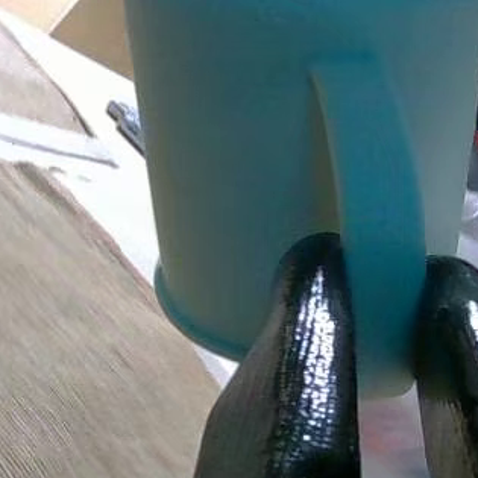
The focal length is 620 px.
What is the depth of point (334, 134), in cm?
9.4
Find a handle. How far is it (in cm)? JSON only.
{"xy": [377, 182], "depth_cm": 9.0}
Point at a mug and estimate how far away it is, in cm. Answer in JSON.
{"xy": [308, 69], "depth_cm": 10.0}
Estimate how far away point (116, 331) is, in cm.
24.1
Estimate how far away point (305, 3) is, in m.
0.098
